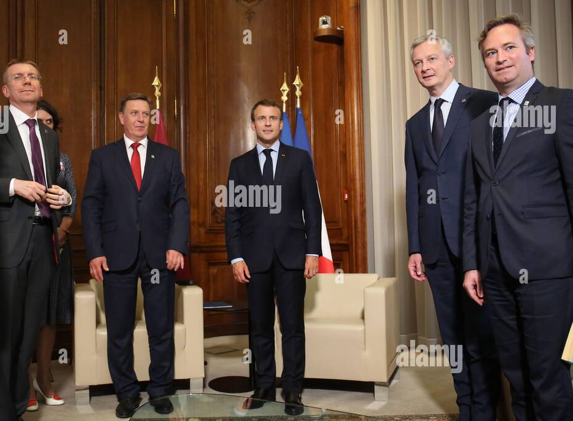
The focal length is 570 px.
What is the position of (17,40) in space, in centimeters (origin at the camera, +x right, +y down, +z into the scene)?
(-211, -133, 435)

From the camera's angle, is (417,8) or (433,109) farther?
(417,8)

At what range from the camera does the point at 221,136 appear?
5436 mm

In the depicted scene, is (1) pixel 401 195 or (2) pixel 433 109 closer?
(2) pixel 433 109

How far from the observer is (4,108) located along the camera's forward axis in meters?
2.53

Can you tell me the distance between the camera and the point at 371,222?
16.0 ft

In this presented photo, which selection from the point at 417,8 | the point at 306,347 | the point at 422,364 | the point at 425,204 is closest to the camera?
the point at 425,204

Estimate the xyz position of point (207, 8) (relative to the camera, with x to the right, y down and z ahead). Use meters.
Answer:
(-0.75, -1.92, 5.44)

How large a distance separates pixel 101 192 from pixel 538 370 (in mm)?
2246

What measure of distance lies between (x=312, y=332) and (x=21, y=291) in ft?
5.49

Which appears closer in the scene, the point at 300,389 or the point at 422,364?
the point at 300,389

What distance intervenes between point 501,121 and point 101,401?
2507mm

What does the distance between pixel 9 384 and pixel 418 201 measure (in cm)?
194

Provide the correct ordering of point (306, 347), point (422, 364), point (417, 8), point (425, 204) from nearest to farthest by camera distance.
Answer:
point (425, 204) → point (306, 347) → point (422, 364) → point (417, 8)

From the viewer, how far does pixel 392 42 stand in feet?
15.9

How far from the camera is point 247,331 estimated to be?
17.8 ft

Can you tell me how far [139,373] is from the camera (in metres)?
3.17

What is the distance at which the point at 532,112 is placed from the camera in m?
1.97

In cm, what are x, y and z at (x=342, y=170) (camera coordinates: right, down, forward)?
(50, -36, 523)

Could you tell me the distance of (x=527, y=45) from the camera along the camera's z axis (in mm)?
2070

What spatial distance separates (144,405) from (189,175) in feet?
11.3

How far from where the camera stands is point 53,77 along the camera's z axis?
4595mm

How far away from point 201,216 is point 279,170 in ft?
7.72
